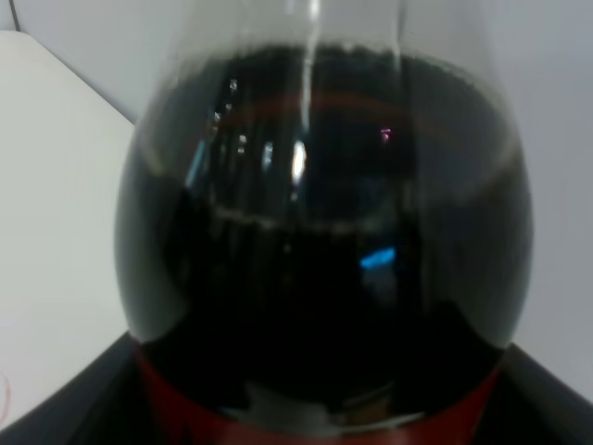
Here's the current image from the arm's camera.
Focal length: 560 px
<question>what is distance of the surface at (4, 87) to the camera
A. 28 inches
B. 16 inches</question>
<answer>B</answer>
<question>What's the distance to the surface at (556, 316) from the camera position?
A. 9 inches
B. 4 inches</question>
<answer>A</answer>
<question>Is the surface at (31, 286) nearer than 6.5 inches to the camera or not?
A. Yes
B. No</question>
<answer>B</answer>
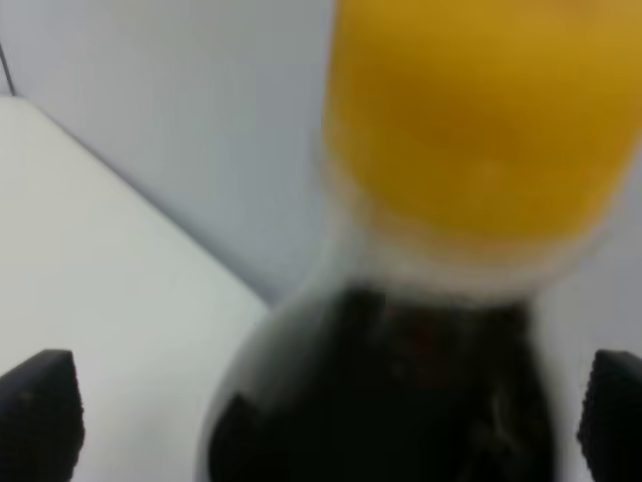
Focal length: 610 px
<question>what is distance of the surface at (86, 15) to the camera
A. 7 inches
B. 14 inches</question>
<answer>B</answer>
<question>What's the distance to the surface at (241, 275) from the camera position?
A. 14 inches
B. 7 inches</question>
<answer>A</answer>
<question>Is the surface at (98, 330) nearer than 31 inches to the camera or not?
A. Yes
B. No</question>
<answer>A</answer>
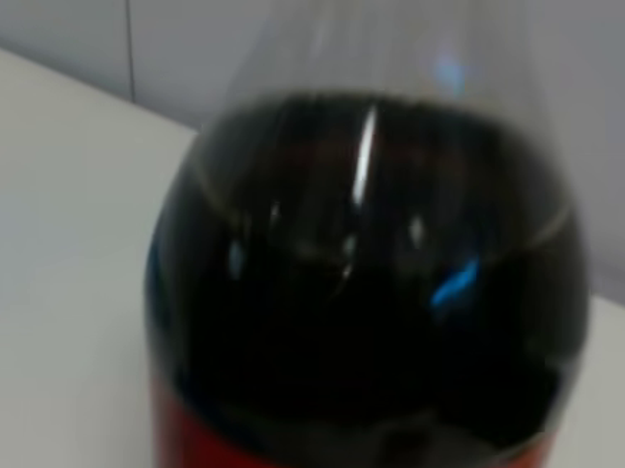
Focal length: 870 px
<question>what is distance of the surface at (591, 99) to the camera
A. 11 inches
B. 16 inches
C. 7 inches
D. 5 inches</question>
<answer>B</answer>
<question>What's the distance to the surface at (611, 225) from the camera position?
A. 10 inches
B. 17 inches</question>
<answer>B</answer>
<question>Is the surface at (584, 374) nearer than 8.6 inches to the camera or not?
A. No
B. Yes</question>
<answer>A</answer>
